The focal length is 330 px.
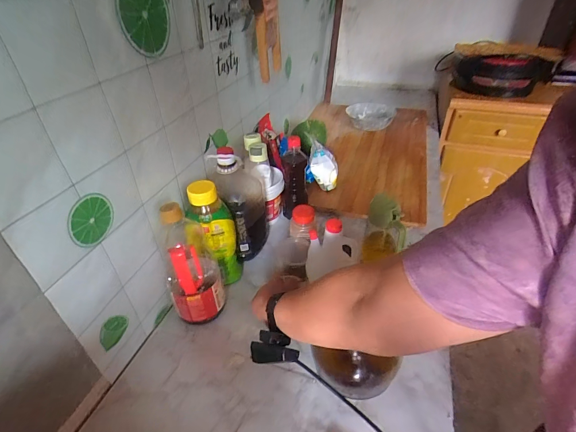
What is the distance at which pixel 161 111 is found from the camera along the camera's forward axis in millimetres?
595

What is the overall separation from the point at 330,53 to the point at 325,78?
5.65 inches

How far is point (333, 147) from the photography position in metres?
1.336

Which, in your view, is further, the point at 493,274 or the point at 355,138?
the point at 355,138

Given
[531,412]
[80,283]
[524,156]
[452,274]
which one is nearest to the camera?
[452,274]

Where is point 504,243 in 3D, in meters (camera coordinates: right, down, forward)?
(0.136, 0.018, 0.208)

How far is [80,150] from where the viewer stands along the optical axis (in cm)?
44.0

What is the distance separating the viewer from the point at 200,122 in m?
0.717

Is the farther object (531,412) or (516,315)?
(531,412)

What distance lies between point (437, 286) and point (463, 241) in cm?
4.1

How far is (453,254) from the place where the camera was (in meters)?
0.240

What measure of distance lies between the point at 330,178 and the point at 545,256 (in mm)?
859

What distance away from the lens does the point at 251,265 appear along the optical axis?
0.822 metres

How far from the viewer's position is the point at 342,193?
106.6 cm

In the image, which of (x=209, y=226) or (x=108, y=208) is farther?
(x=209, y=226)

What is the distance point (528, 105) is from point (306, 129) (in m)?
0.943

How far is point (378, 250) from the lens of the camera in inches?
30.74

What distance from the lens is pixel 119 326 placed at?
563mm

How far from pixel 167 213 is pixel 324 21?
4.708ft

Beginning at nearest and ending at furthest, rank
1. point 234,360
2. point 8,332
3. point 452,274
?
point 452,274
point 8,332
point 234,360

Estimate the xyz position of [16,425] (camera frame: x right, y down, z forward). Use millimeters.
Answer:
(-345, 266, 419)

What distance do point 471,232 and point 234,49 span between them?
784 mm

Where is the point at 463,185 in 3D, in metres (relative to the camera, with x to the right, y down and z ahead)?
(0.801, -0.138, 1.508)
